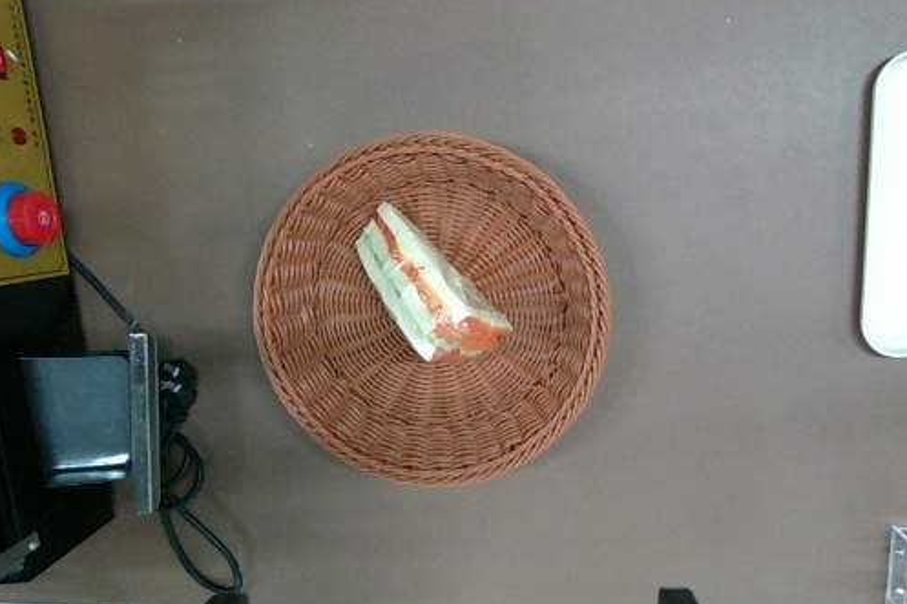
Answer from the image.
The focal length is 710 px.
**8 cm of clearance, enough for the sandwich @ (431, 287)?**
Yes

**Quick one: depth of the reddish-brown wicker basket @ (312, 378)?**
60.2 cm

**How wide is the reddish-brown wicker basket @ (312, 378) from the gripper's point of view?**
29.3 cm

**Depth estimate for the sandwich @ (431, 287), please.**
52.8 cm

